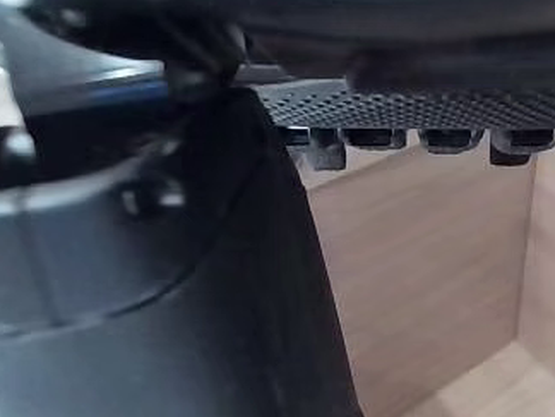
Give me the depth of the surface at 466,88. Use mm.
Approximately 62 millimetres.
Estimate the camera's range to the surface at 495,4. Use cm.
Close to 5 centimetres.
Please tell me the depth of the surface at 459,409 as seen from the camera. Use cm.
I'd estimate 41 centimetres.
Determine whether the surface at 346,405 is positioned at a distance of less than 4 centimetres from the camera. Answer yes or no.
No
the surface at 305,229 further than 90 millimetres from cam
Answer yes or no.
No
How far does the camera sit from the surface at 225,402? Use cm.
Somewhere near 6 centimetres.
